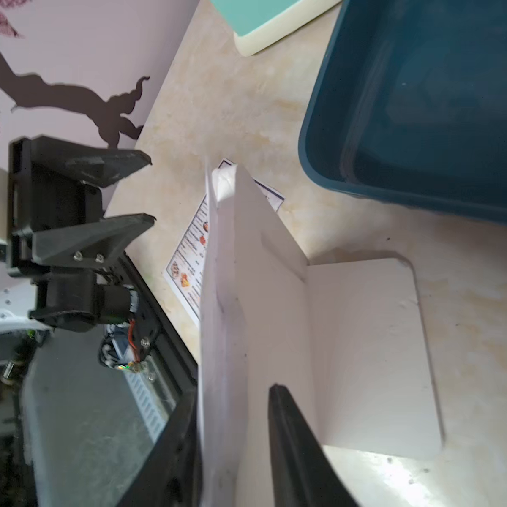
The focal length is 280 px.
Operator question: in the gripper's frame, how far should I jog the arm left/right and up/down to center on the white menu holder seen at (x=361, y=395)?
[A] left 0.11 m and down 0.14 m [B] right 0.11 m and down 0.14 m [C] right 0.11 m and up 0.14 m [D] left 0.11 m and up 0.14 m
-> [B] right 0.11 m and down 0.14 m
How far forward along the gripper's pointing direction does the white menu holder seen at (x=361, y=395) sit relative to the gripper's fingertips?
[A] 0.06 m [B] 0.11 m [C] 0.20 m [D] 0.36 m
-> [B] 0.11 m
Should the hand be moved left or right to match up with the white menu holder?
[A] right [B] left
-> [A] right
